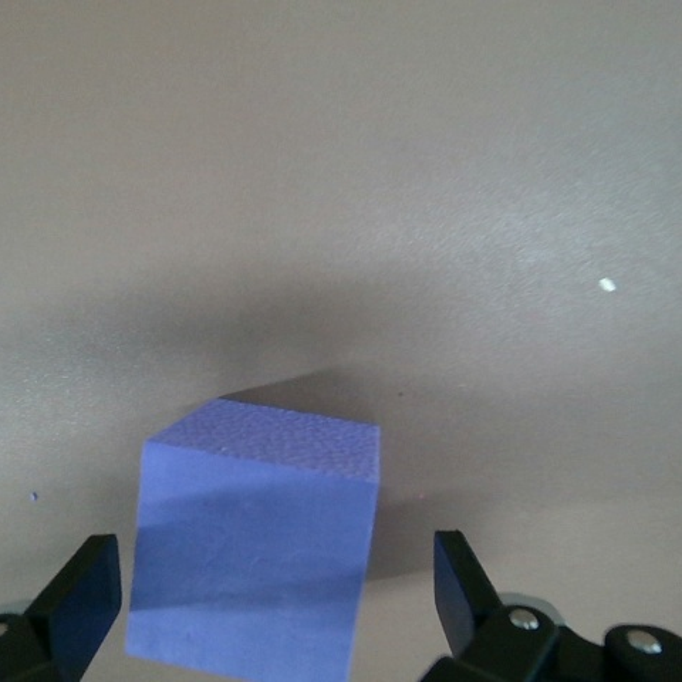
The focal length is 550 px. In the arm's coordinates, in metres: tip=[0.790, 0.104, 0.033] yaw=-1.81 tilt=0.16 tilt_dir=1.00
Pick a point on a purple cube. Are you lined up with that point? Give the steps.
Purple cube: at (253, 547)
Spot straight below the gripper: (276, 543)
Gap right in the picture: about -0.001 m
Gap up in the picture: about 0.009 m
Picture right, in the arm's axes = (cos(yaw), sin(yaw)) = (cos(-1.81), sin(-1.81)) = (-0.237, -0.972)
Picture up, in the arm's axes = (-sin(yaw), cos(yaw)) = (0.972, -0.237)
Move = gap right * picture right + gap up * picture up = -0.001 * (-0.237, -0.972) + 0.009 * (0.972, -0.237) = (0.009, -0.001) m
Target = tip + move = (0.790, 0.104) + (0.009, -0.001) = (0.799, 0.103) m
Distance to move = sqrt(0.009^2 + (-0.001)^2) = 0.009 m
Lined up (within 0.02 m)? 0.009 < 0.02, so yes
